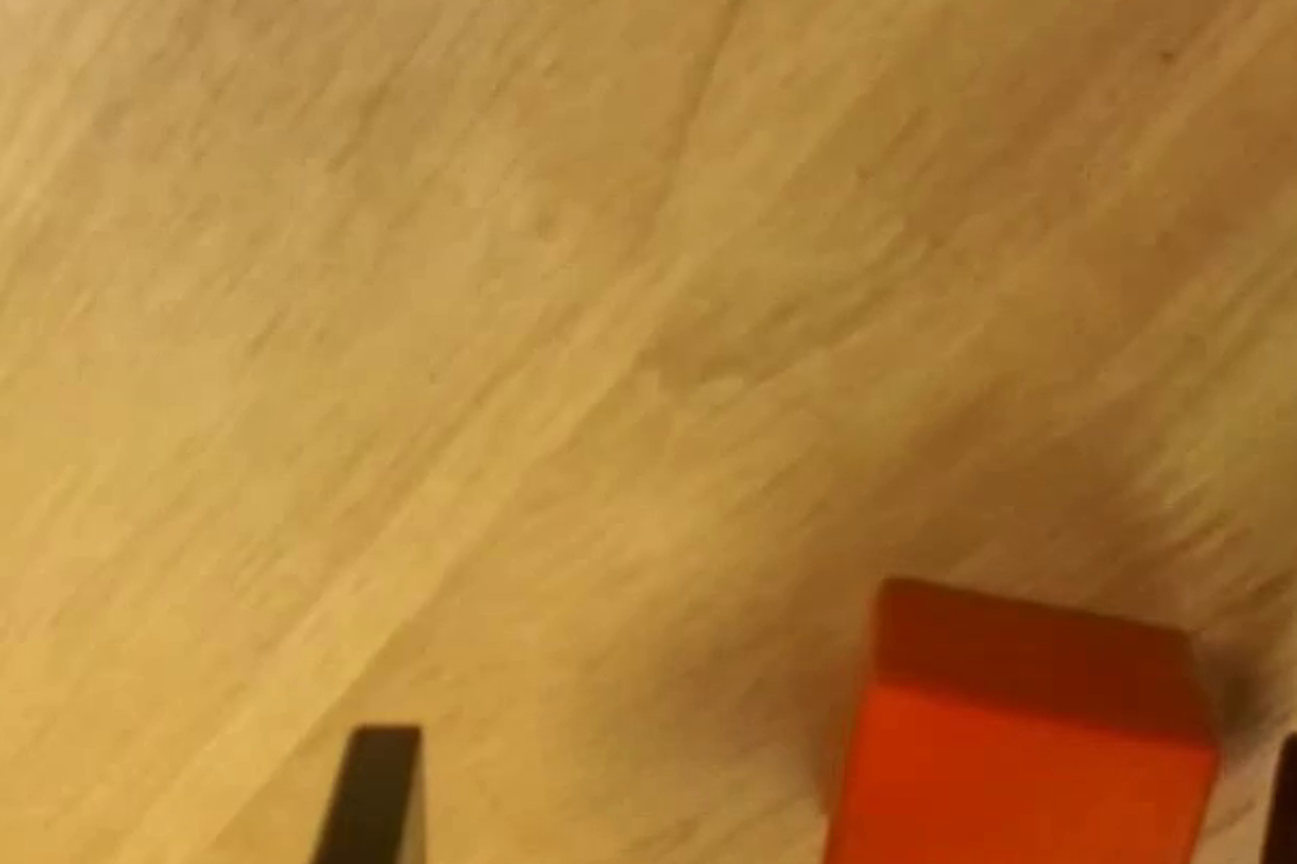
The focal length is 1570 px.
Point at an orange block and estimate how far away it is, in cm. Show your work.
Location: (1021, 828)
Opposite edges: (843, 761), (1197, 839)
Size in pixels = √((1197 − 843)² + (839 − 761)²) = 362 px
Actual size ≈ 3.3 cm
Depth = focal length × actual size / size in pixels = 1570 × 3.3 / 362 = 14.3 cm
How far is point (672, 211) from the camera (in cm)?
16.6
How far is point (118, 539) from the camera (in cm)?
19.7
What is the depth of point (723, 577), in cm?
17.9
